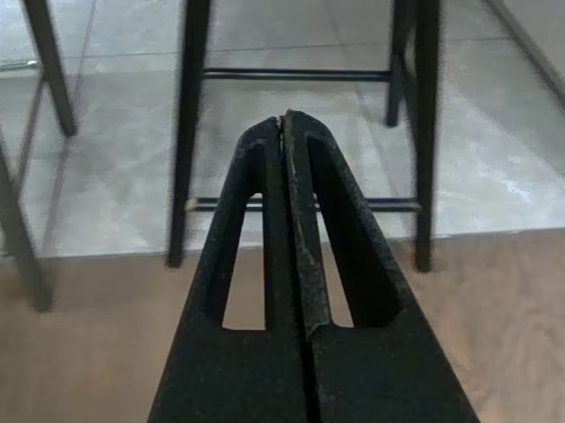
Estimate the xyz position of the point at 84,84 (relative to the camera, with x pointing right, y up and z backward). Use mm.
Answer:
(-432, 276, -1349)

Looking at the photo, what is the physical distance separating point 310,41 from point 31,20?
2.225 ft

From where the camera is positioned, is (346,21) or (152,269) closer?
(152,269)

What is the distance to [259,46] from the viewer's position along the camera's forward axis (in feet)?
4.83

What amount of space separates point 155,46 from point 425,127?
2.674ft

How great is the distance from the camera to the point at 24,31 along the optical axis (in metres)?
1.49

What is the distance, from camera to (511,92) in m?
1.37

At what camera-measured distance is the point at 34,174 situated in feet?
3.77

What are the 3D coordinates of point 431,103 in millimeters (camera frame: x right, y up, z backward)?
(188, 140, -837)

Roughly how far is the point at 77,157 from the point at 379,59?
2.307ft

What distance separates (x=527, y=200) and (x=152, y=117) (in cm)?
71.5

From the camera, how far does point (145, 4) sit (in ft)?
5.22

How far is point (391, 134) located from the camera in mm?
1265

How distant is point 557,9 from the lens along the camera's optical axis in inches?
48.80

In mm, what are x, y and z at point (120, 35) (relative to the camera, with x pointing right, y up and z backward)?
(-391, 423, -1489)

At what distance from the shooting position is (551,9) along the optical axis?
125.5 centimetres

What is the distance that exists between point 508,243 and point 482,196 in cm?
10.8

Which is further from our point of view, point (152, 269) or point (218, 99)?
point (218, 99)

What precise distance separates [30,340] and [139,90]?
24.21 inches

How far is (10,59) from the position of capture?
4.615 ft
